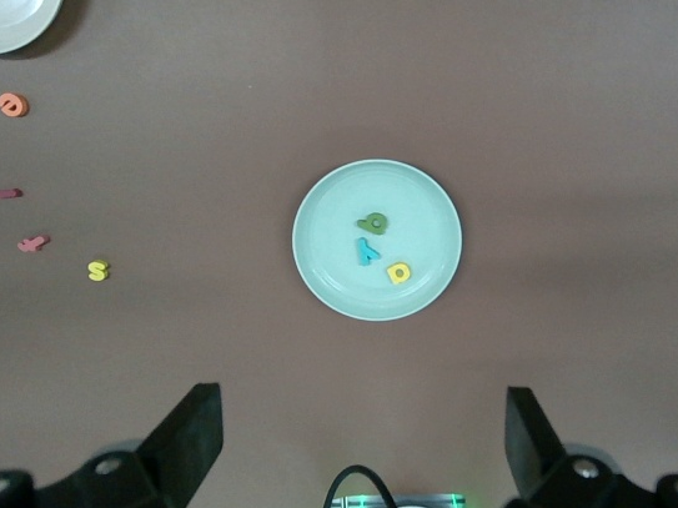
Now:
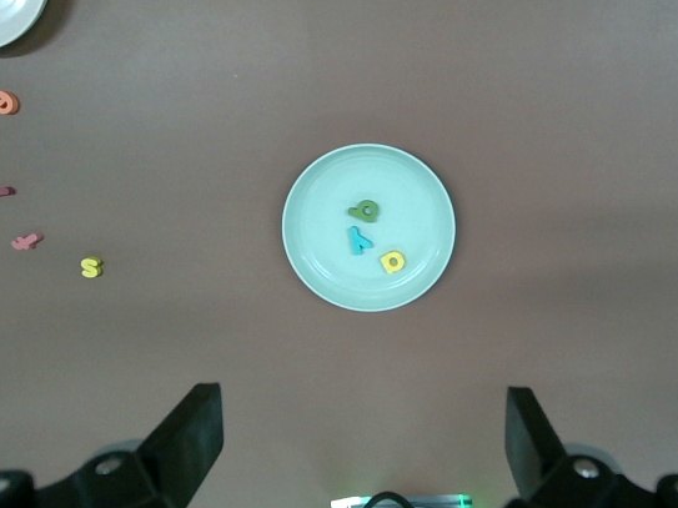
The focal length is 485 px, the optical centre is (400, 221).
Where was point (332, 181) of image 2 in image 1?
[343, 194]
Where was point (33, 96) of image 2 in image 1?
[43, 100]
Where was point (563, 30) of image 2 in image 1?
[574, 55]
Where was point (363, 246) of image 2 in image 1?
[371, 257]
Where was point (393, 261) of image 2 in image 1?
[400, 272]
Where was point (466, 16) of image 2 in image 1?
[480, 38]
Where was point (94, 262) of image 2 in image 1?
[101, 266]
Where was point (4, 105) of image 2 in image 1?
[13, 108]
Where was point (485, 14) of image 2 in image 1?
[498, 36]
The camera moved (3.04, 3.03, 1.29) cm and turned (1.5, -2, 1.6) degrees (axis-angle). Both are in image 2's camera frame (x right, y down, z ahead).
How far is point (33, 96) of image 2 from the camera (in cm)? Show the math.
Same point in image 1: (43, 100)
Lens distortion: small
Without the rotation = (43, 100) rotated by (-1.5, 2, -1.6) degrees = (67, 126)
Disparity in x = 67 - 33 = 34 px
Pixels from centre = 67 - 400 = -333 px
Depth = (focal length * move right - pixels from centre * move ahead) / disparity = (485 * 3.04 - (-333) * 1.29) / 34 = (1474.4 - (-429.57)) / 34 = 1903.97 / 34 = 56.0 cm
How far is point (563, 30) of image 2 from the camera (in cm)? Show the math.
Same point in image 1: (574, 55)
Lens distortion: small
Without the rotation = (574, 55) rotated by (-1.5, 2, -1.6) degrees = (587, 62)
Disparity in y = 62 - 30 = 32 px
Pixels from centre = 62 - 221 = -159 px
Depth = (focal length * move down - pixels from centre * move ahead) / disparity = (485 * 3.03 - (-159) * 1.29) / 32 = (1469.55 - (-205.11)) / 32 = 1674.66 / 32 = 52.3 cm
